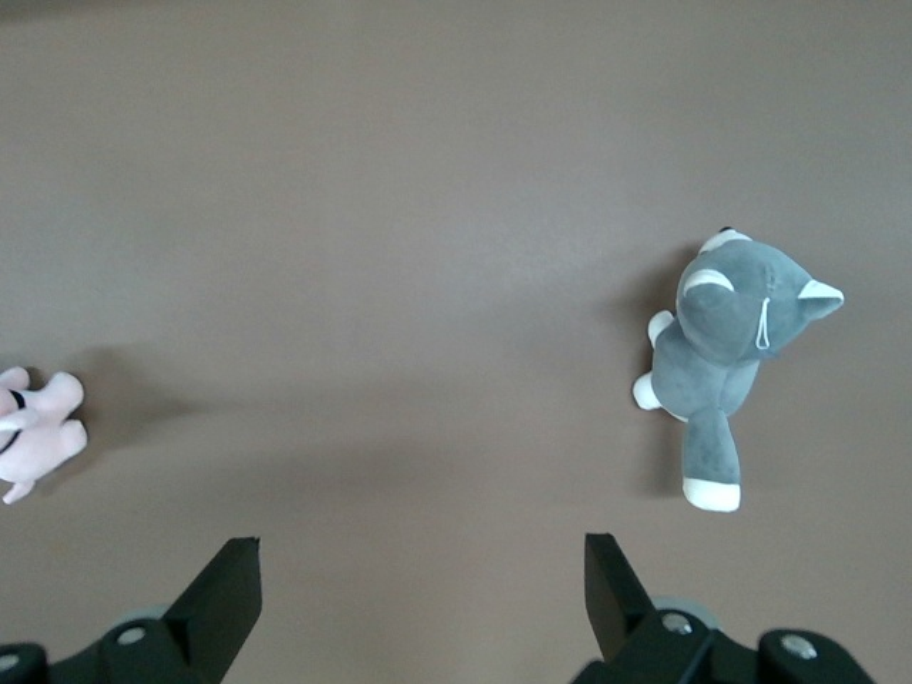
i need the depth for the toy seen at (x=748, y=299)
(Unit: m) Use a full sentence. Answer: The estimated depth of the toy seen at (x=748, y=299) from the camera is 0.478 m.
To grab the toy seen at (x=748, y=299), do I steer left or right? Use a full sentence. Answer: The toy seen at (x=748, y=299) lies to the gripper's right.
What's the image-vertical offset of the toy seen at (x=748, y=299) from the gripper's line in the wrist camera in m? Use a full sentence. Answer: The up/down move of the end effector in its own frame that lines it up with the toy seen at (x=748, y=299) is 0.061 m up.
